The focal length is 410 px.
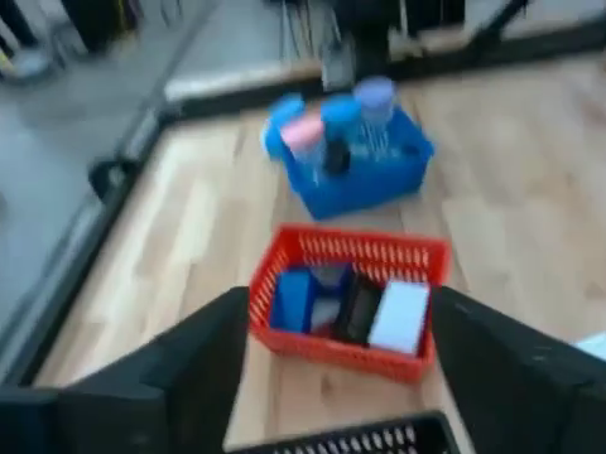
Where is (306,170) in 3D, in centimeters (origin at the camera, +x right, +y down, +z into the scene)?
(0.3, -5.9, 43.4)

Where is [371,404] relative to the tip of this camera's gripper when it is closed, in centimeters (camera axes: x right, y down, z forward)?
(4.1, 11.4, 19.6)

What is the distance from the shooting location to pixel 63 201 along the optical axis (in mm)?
2187

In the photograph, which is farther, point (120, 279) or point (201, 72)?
point (201, 72)

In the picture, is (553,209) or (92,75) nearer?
(553,209)

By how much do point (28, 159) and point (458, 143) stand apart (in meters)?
2.94

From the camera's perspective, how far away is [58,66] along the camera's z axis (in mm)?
3876

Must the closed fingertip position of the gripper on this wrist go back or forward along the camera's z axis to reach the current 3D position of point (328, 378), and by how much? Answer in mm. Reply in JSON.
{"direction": "forward", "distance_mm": 217}

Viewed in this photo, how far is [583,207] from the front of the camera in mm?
396

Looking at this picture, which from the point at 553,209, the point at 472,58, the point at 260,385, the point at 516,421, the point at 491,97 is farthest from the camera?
the point at 472,58

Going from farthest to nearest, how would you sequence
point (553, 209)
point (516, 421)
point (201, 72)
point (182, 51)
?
point (182, 51), point (201, 72), point (553, 209), point (516, 421)

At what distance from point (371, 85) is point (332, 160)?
0.337ft

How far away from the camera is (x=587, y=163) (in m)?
0.44

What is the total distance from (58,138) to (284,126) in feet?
9.56

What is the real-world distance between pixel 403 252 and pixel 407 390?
0.11m

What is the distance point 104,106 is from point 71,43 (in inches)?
64.84

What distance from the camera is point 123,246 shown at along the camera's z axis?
1.646 ft

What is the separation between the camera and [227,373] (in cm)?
8.3

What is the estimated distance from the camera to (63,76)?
3711mm

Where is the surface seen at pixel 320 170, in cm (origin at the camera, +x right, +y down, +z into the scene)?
(1.8, -5.9, 42.9)

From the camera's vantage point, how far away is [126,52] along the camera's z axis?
150.57 inches

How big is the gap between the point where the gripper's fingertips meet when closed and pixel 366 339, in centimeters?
22.7

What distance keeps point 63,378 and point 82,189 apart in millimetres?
2125

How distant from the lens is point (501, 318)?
8.3 centimetres

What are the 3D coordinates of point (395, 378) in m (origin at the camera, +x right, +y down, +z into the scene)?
(0.071, 0.117, 0.311)

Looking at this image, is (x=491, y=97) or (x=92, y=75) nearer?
(x=491, y=97)

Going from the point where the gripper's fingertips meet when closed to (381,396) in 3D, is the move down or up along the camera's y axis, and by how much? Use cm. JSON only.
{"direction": "down", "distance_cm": 10.9}
